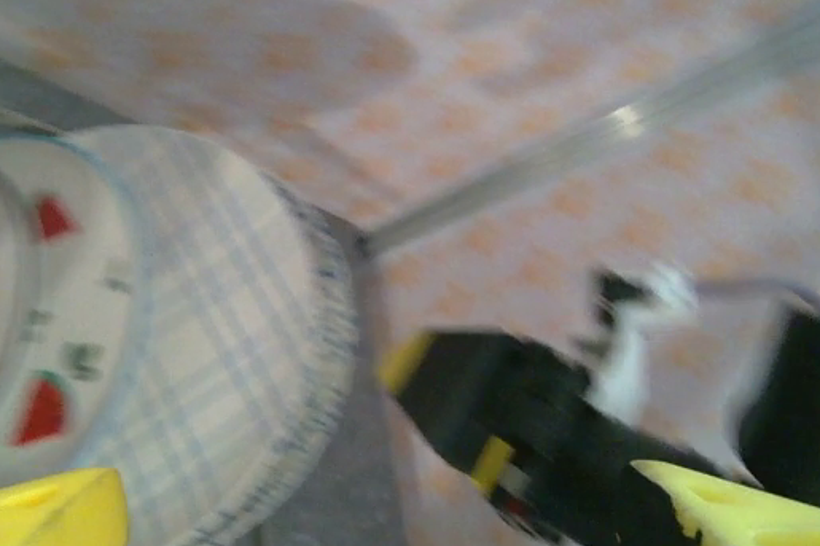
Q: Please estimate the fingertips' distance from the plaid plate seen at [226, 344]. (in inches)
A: Close to 9.8 inches.
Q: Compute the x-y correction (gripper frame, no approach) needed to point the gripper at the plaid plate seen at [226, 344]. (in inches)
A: Shift 3.0 inches left and 4.3 inches down.
